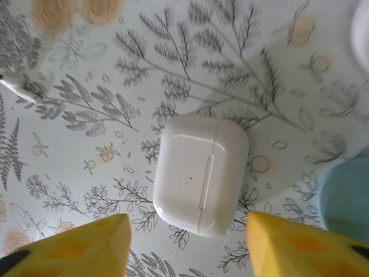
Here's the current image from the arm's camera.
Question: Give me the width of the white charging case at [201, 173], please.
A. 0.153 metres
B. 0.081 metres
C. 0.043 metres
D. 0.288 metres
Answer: C

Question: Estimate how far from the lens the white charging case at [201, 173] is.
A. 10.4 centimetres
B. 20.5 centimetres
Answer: A

